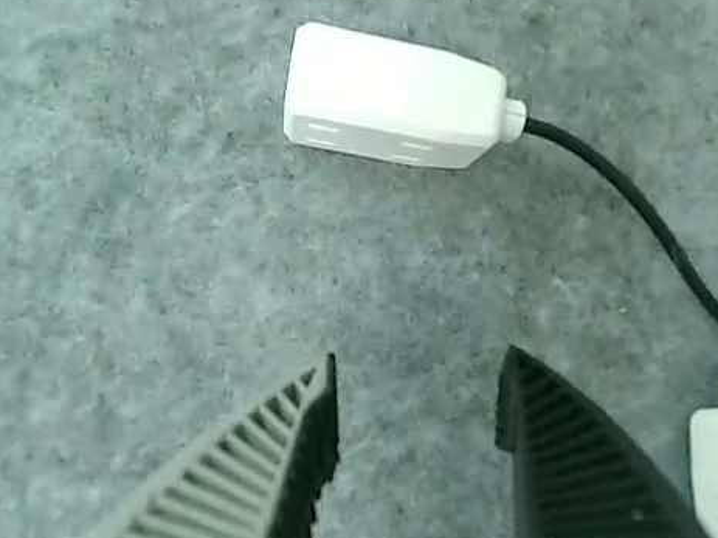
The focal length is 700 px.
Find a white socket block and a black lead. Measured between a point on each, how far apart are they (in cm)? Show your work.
White socket block: at (394, 121), depth: about 15.6 cm
Black lead: at (642, 213), depth: about 18.5 cm
Gap in the image plane: about 6.8 cm
Depth gap = 18.5 - 15.6 = 2.9 cm
Total distance = sqrt(gap in the image plane^2 + depth gap^2) = sqrt(6.8^2 + 2.9^2) = 7.4 cm
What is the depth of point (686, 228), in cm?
19.0
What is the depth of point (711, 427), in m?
0.170
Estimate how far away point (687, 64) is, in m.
0.198
